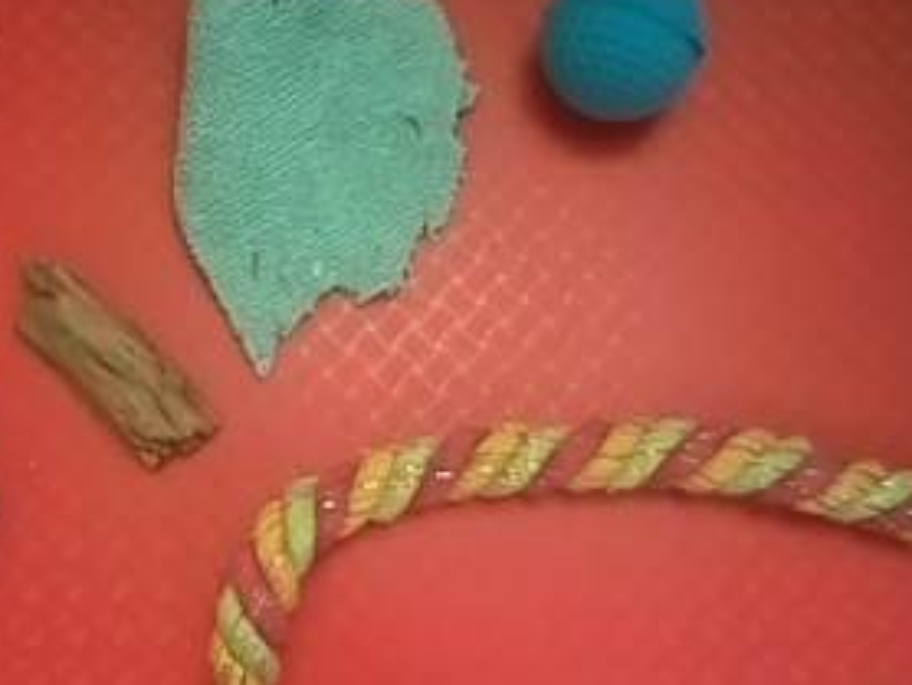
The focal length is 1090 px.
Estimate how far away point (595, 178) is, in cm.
28.2
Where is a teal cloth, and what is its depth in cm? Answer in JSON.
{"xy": [316, 155], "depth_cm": 27.2}
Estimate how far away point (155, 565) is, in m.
0.272
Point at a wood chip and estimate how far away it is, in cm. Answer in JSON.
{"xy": [113, 365], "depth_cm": 26.3}
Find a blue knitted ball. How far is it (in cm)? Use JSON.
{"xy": [618, 34], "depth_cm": 25.3}
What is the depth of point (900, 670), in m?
0.270
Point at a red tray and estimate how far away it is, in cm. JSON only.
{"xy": [788, 653], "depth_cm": 27.0}
